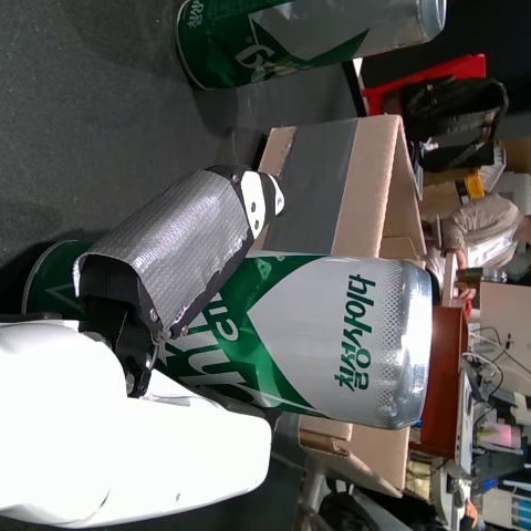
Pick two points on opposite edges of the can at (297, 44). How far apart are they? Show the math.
Real size ≈ 12.2 cm
Edges: (177, 44), (413, 44)
Size in the image = 413 - 177 = 236 px
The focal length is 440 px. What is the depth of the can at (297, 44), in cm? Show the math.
Distance from the camera = focal length · real size / size in the image = 440 · 12.2 / 236 = 22.7 cm
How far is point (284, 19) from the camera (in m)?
0.209
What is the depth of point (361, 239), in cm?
25.2
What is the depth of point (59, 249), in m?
0.166
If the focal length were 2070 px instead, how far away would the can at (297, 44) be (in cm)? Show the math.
Distance from the camera = focal length · real size / size in the image = 2070 · 12.2 / 236 = 107.0 cm
